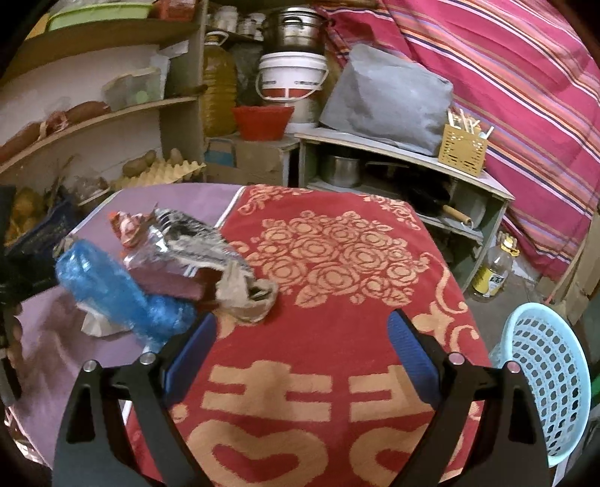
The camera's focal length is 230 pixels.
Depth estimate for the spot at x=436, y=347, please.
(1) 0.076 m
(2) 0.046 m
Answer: 1
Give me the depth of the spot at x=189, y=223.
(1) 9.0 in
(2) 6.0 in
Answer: 1
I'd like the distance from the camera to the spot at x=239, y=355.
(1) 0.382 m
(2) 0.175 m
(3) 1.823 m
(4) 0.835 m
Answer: 2
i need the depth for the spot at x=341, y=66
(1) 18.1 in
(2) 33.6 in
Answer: 2
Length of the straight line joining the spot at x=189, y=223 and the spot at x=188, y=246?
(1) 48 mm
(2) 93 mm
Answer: 1
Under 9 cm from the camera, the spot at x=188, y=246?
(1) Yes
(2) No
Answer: 2
